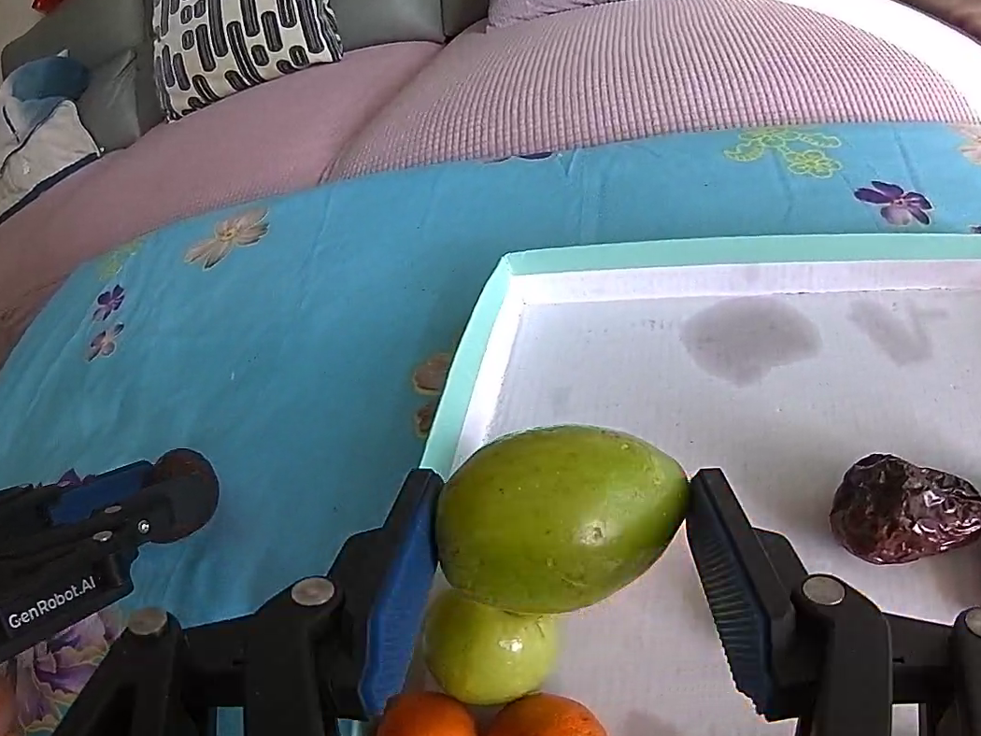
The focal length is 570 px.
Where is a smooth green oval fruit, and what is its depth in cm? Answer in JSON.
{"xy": [550, 516], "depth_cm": 10.1}
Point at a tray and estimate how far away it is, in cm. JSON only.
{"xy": [778, 360], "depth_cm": 23.0}
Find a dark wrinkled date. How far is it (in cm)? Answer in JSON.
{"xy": [898, 512], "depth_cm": 14.2}
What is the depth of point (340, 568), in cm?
8.5
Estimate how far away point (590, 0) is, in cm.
67.4
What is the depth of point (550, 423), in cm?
23.3
